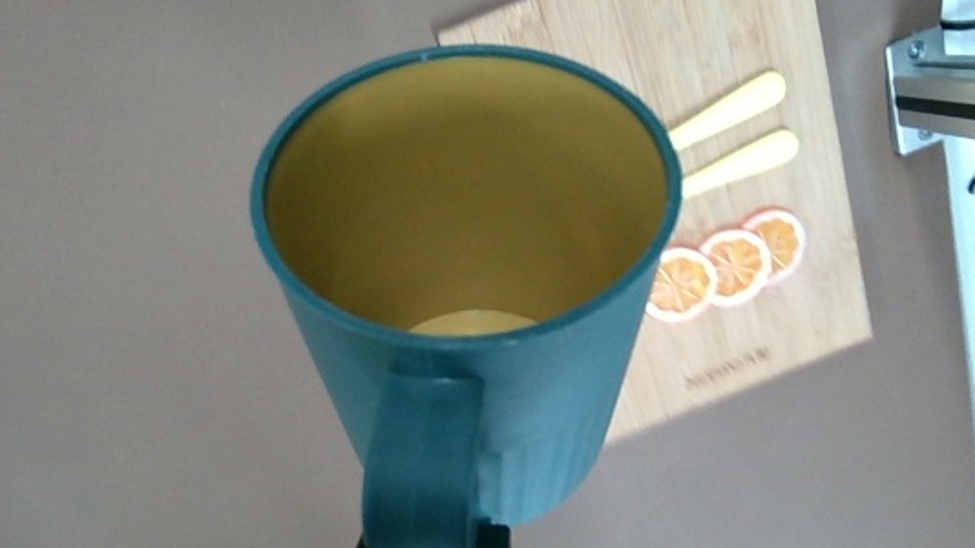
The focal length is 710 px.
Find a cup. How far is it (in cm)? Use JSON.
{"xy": [466, 207], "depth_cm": 19.0}
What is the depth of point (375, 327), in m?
0.12
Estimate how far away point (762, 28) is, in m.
0.46
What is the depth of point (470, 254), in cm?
20.4
